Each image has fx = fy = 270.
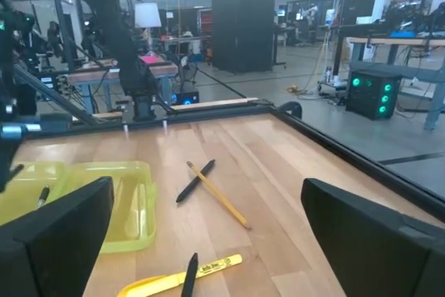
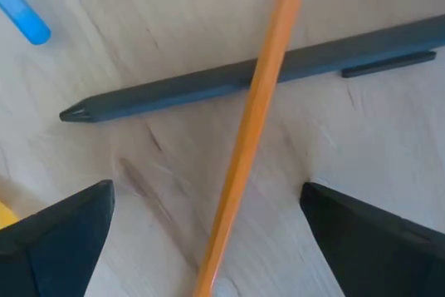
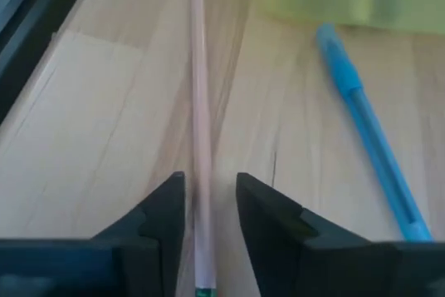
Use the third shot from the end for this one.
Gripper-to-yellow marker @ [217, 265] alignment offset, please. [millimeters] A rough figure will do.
Approximately 25 mm to the right and 168 mm down.
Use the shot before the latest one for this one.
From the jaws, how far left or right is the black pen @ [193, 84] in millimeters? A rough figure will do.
7 mm to the left.
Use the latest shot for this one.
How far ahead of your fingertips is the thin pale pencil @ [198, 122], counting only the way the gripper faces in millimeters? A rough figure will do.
18 mm forward.
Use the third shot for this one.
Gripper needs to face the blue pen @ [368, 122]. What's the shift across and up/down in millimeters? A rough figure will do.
Go 72 mm to the right and 24 mm up.
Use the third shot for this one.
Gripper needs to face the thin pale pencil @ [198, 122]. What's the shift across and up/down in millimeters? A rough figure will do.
Adjust 4 mm to the left and 24 mm up.
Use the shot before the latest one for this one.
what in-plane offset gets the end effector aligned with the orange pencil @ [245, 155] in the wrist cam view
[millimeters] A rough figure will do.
Correction is 10 mm to the right and 22 mm up.
